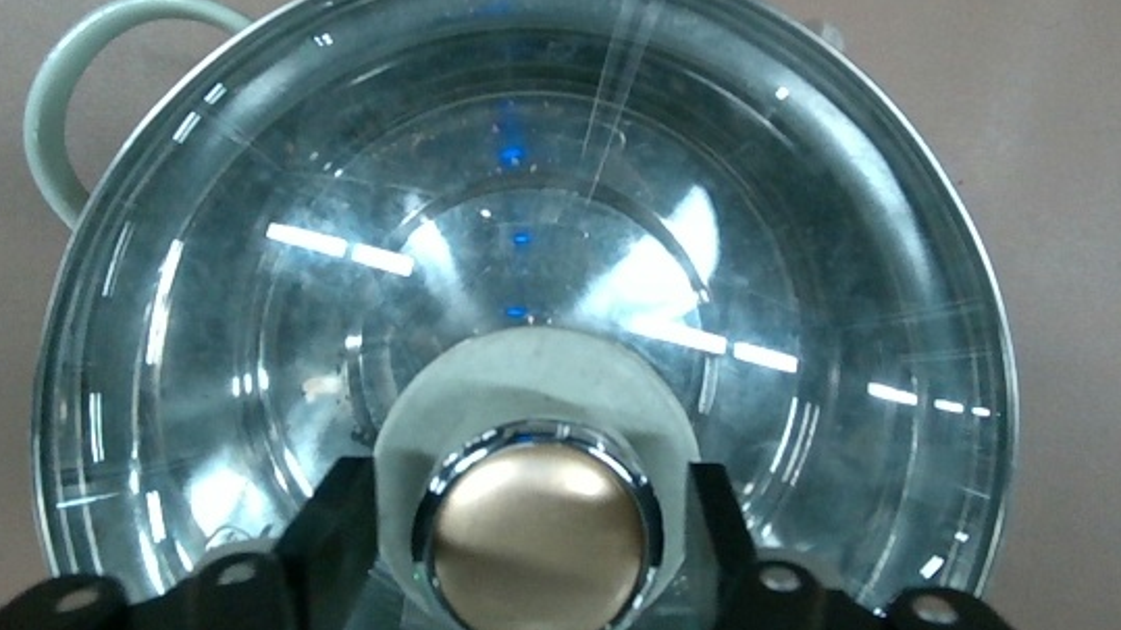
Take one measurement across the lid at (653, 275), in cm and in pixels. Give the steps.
Actual span ≈ 21.6 cm
Endpoints: (63, 267), (991, 280)
Apparent span = √((991 − 63)² + (280 − 267)²) = 928 px
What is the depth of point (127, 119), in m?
0.322
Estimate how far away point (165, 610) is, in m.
0.111
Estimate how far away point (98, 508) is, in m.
0.196
